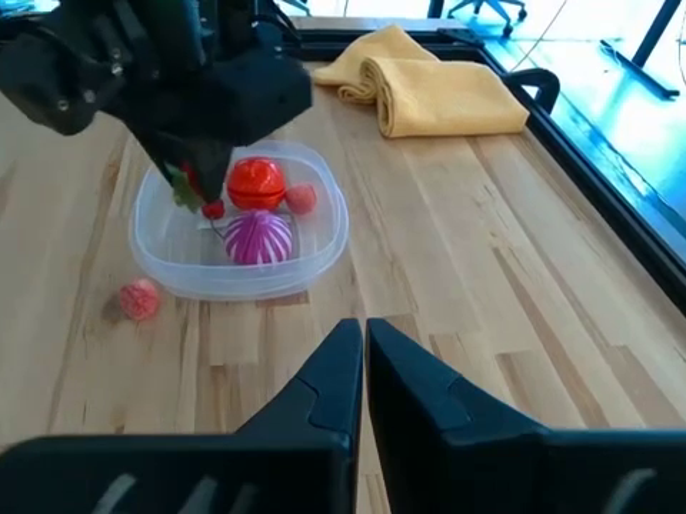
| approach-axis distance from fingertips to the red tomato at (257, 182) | 31.2 cm |
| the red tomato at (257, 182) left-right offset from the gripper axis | 6.9 cm to the left |
